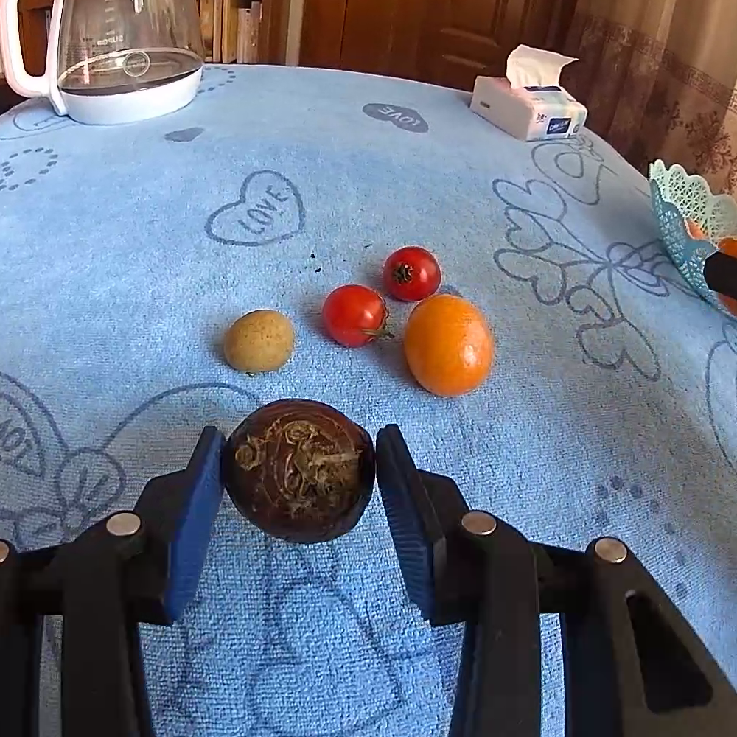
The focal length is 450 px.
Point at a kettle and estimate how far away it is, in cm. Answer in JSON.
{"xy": [127, 27], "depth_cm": 32.4}
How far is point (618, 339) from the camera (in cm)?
22.3
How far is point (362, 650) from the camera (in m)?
0.11
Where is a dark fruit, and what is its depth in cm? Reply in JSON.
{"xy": [297, 477], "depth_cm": 10.6}
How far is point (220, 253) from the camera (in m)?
0.24
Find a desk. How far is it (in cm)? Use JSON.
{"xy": [83, 248], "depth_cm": 23.2}
